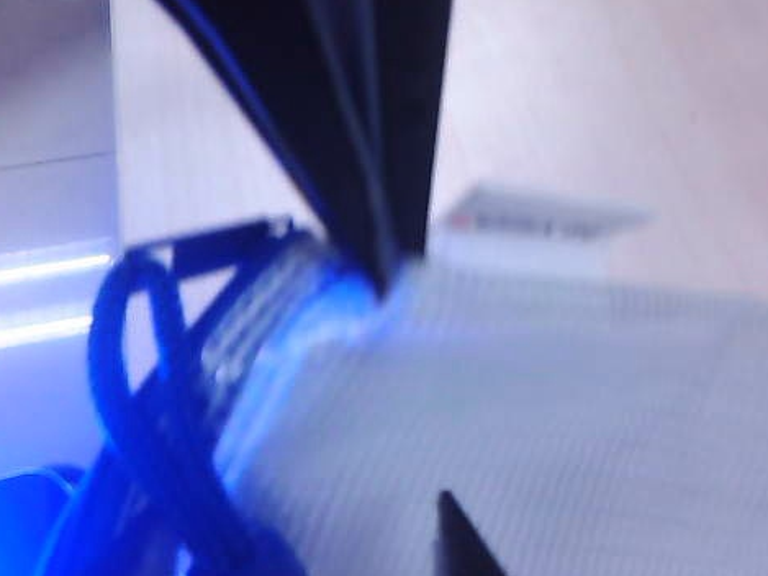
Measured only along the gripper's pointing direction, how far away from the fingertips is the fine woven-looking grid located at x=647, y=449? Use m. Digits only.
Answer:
0.070
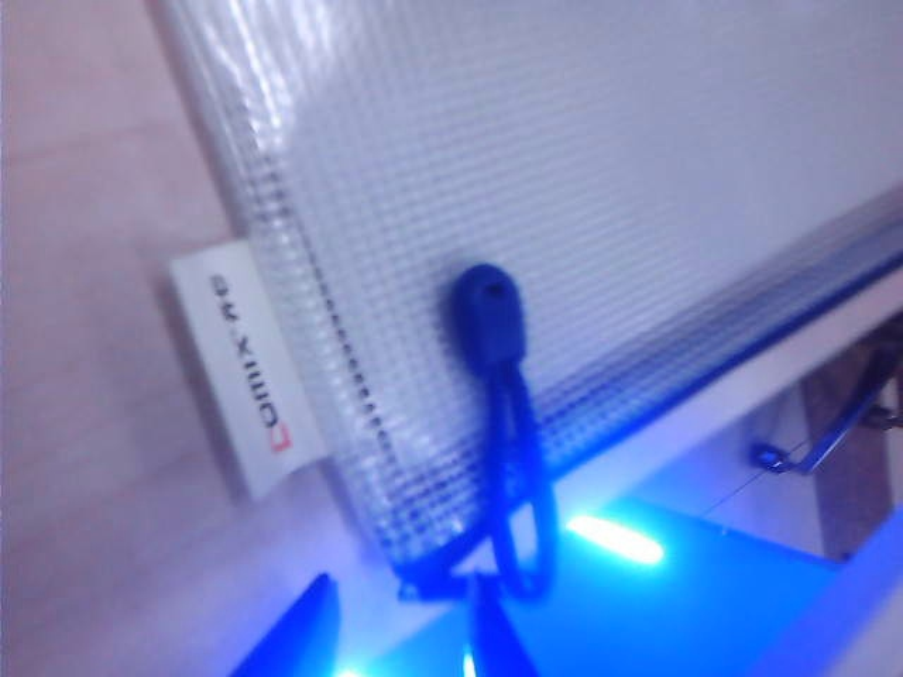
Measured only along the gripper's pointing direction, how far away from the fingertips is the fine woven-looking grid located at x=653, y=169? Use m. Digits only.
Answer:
0.085
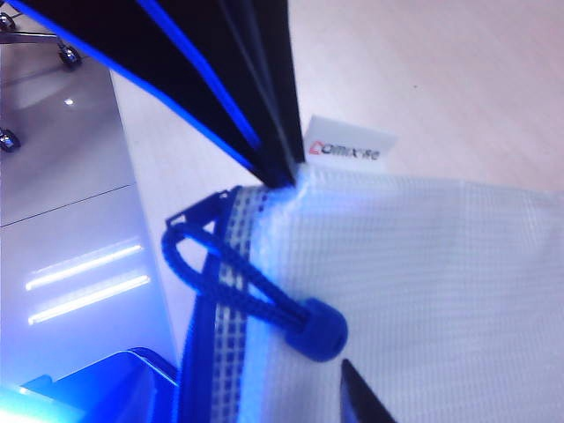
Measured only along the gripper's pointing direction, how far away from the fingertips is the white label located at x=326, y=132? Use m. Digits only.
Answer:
0.039
